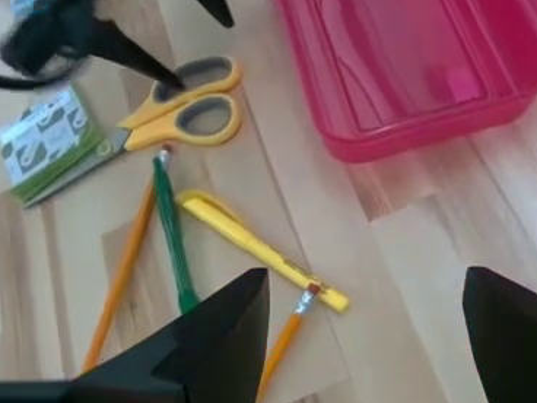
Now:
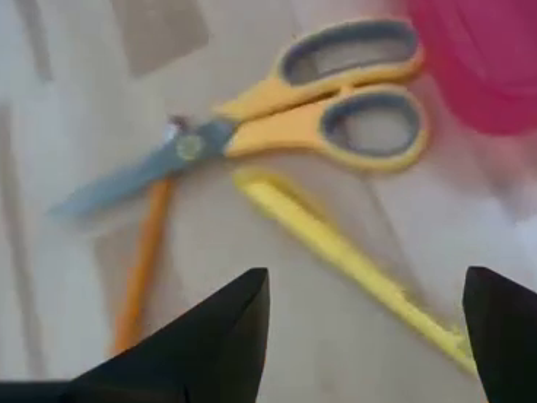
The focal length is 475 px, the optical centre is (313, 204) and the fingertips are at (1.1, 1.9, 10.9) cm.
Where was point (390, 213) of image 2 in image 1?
[292, 214]
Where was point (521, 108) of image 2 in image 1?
[375, 145]
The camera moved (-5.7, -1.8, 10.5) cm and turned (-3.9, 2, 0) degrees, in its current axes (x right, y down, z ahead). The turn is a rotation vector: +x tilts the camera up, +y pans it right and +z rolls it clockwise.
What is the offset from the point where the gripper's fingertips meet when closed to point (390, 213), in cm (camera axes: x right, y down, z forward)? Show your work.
Match in image 1: (292, 214)
Lens distortion: small
With the camera's turn undone = (292, 214) rotated by (3.9, -2, 0) degrees = (275, 182)
Parallax in x = 275 - 390 = -115 px
Pixels from centre = 275 - 313 = -38 px
Depth = (focal length * move right - pixels from centre * move ahead) / parallax = (475 * (-5.7) - (-38) * 10.5) / (-115) = (-2707.5 - (-399)) / (-115) = -2308.5 / (-115) = 20.1 cm
Right of the camera = (x - centre x) * depth / focal length = (390 - 313) * 20.1 / 475 = 3.3 cm
Down from the camera = (y - centre y) * depth / focal length = (213 - 204) * 20.1 / 475 = 0.4 cm
From the fingertips = (right, down, depth) - fingertips = (3.3, 0.4, 20.1) - (1.1, 1.9, 10.9) = (2.2, -1.5, 9.2) cm
Is that point where the fingertips would close? no
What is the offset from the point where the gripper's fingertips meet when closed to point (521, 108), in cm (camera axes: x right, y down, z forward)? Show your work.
Match in image 1: (375, 145)
Lens distortion: small
With the camera's turn undone = (375, 145) rotated by (3.9, -2, 0) degrees = (359, 112)
Parallax in x = 359 - 521 = -162 px
Pixels from centre = 359 - 313 = 46 px
Depth = (focal length * move right - pixels from centre * move ahead) / parallax = (475 * (-5.7) - 46 * 10.5) / (-162) = (-2707.5 - 483) / (-162) = -3190.5 / (-162) = 19.7 cm
Right of the camera = (x - centre x) * depth / focal length = (521 - 313) * 19.7 / 475 = 8.6 cm
Down from the camera = (y - centre y) * depth / focal length = (108 - 204) * 19.7 / 475 = -4.0 cm
From the fingertips = (right, down, depth) - fingertips = (8.6, -4.0, 19.7) - (1.1, 1.9, 10.9) = (7.5, -5.9, 8.8) cm
Is that point where the fingertips would close? no
